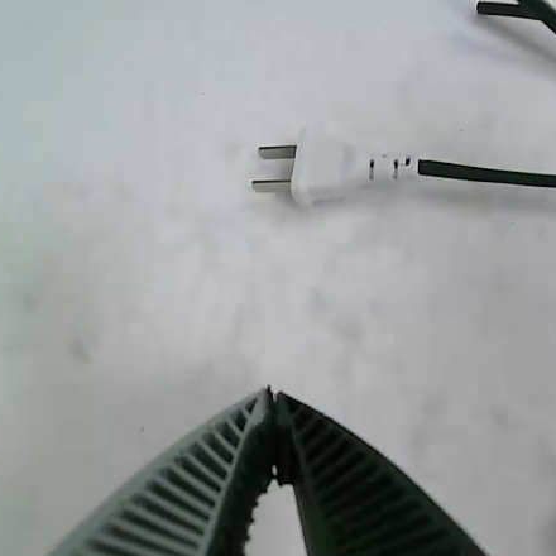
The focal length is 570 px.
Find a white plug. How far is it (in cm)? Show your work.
Position in the image: (332, 169)
Opposite edges: (331, 199), (342, 140)
Apparent span = sqrt((342 - 331)^2 + (199 - 140)^2) = 60 px
Actual span ≈ 1.7 cm
Depth = focal length * actual span / apparent span = 570 * 1.7 / 60 = 16.1 cm
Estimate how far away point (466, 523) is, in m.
0.138
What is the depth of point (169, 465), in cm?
9.8
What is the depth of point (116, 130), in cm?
18.3
